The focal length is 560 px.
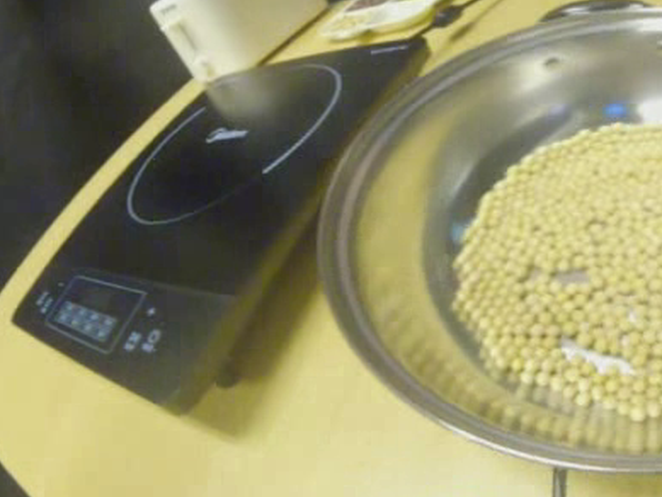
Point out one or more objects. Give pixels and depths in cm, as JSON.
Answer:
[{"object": "pot", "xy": [650, 239], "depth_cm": 23.7}, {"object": "cooktop", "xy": [208, 205], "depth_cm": 37.5}]

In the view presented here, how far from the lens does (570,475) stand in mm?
190

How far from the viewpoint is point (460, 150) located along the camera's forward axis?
0.313m

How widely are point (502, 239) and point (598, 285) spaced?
0.206 feet

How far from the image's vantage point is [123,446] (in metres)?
0.326

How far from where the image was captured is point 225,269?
1.032 feet

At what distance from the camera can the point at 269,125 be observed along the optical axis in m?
0.425

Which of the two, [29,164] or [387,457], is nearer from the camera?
[387,457]

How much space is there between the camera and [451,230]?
0.979ft

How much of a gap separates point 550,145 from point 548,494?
0.751 feet

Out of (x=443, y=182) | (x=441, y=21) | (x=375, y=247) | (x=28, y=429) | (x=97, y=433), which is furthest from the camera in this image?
(x=441, y=21)

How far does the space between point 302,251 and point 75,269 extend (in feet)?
0.622

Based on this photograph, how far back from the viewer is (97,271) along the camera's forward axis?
38.5 cm

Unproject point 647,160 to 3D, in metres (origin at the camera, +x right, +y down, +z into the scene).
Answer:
(0.175, -0.061, 0.271)

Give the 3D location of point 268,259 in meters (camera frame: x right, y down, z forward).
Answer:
(-0.036, 0.007, 0.310)

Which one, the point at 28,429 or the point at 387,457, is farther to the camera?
the point at 28,429

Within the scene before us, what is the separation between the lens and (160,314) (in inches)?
12.37

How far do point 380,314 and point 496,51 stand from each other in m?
0.200
